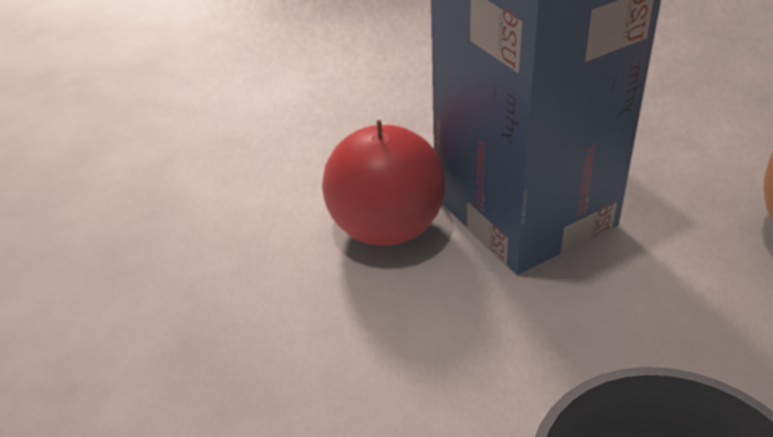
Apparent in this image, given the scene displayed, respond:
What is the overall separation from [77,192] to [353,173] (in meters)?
0.186

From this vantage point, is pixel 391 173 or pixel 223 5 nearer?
pixel 391 173

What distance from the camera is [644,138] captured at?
467mm

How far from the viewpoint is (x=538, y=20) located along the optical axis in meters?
0.296

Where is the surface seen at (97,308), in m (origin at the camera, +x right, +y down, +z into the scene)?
(-0.143, 0.044, 0.386)

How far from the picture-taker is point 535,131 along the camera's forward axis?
1.088 ft

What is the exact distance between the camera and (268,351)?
1.177 feet

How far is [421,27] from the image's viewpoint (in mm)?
587

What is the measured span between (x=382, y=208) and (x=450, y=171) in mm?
54

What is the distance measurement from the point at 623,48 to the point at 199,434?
242 mm

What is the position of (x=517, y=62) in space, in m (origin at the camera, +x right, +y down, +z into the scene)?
(0.053, -0.064, 0.317)

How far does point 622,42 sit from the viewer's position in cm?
32.9

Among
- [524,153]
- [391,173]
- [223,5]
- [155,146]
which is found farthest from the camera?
[223,5]

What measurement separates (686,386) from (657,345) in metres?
0.119

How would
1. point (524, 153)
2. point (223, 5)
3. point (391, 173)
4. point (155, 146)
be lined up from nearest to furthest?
1. point (524, 153)
2. point (391, 173)
3. point (155, 146)
4. point (223, 5)

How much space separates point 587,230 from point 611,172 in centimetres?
3.5

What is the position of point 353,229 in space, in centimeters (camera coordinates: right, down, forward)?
(-1.6, 0.6, 38.5)

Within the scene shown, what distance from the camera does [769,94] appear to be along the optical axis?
19.48 inches

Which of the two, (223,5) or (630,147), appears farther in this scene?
(223,5)

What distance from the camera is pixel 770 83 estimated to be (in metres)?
0.504

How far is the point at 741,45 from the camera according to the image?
543 millimetres

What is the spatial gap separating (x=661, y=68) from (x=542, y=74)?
0.811ft

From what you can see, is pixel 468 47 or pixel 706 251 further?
pixel 706 251
